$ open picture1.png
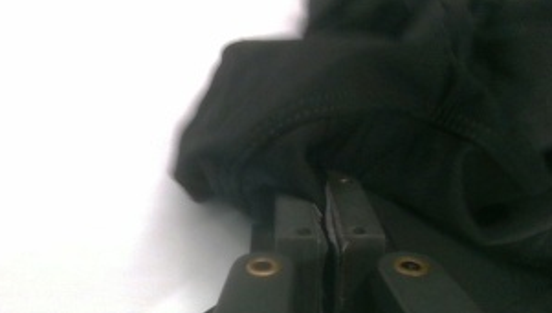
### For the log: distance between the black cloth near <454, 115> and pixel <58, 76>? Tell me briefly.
approx 15.0 centimeters

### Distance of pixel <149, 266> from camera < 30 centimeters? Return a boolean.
true

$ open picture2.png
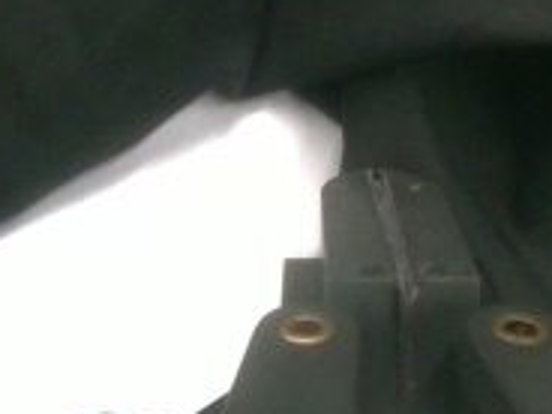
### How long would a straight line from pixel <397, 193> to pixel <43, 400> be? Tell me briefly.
The distance is about 6.4 centimeters.

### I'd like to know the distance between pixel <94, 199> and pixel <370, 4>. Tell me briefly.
Just about 8.3 centimeters.

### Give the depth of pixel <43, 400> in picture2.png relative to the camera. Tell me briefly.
It's about 10.4 centimeters away.

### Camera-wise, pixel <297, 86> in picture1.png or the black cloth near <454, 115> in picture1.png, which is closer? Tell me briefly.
pixel <297, 86> in picture1.png

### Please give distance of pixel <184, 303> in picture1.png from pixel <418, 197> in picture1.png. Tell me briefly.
roughly 9.1 centimeters

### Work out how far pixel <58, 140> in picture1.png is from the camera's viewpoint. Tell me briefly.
It's roughly 14.6 centimeters from the lens.

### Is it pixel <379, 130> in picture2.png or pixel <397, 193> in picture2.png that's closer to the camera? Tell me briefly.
Pixel <397, 193> in picture2.png is closer to the camera.

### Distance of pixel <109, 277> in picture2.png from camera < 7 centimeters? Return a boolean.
false

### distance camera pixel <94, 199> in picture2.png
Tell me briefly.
10.2 centimeters or so.

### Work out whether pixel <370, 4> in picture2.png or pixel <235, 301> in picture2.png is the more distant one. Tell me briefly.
It would be pixel <370, 4> in picture2.png.

